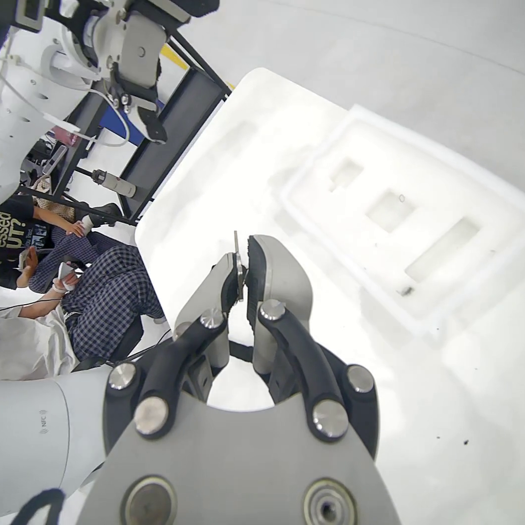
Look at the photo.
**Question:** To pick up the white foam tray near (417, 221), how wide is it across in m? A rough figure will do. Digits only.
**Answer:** 0.21

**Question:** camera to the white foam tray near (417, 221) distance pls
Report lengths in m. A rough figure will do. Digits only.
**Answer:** 0.31

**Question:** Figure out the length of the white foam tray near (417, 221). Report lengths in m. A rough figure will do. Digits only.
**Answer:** 0.30

